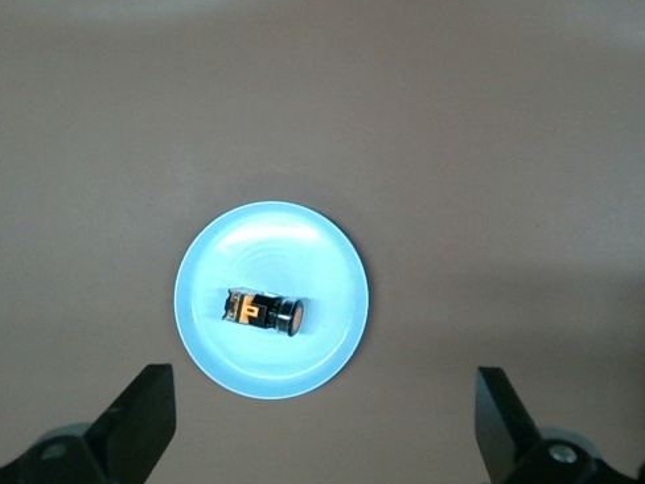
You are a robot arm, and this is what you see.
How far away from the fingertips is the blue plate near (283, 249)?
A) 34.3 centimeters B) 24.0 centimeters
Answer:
A
